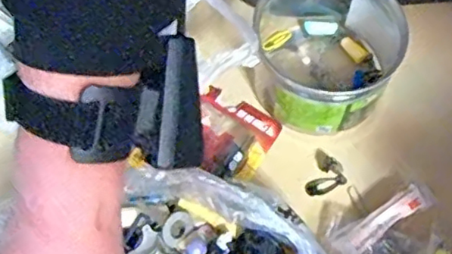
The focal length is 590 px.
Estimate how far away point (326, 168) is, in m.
0.412
